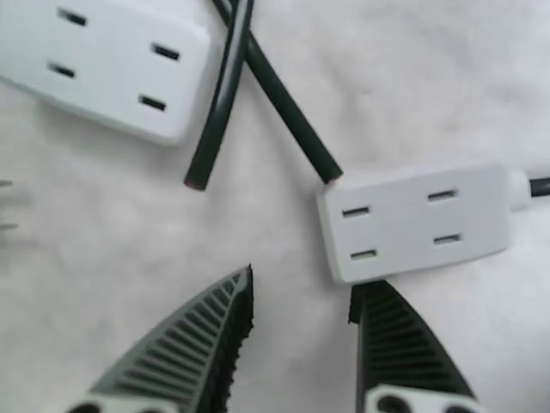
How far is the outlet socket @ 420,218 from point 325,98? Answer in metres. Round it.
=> 0.04 m.
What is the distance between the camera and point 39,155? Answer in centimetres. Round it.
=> 11 cm.
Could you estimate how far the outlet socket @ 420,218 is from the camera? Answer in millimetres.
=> 103 mm.
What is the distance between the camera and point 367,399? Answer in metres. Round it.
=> 0.08 m.
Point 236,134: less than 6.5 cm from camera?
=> No.
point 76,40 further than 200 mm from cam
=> No.
